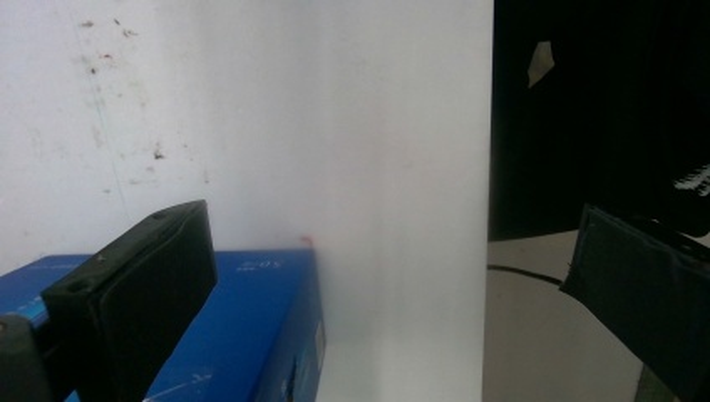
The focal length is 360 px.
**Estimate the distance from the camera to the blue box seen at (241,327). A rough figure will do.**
204mm

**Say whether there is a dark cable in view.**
Yes, a thin dark cable is visible on the right.

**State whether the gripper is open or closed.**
The gripper is open.

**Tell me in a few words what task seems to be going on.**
Reaching toward an object to grasp it

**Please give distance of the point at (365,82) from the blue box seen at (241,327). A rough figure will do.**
181mm

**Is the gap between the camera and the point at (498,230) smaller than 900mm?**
yes

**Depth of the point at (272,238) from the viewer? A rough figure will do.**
302mm

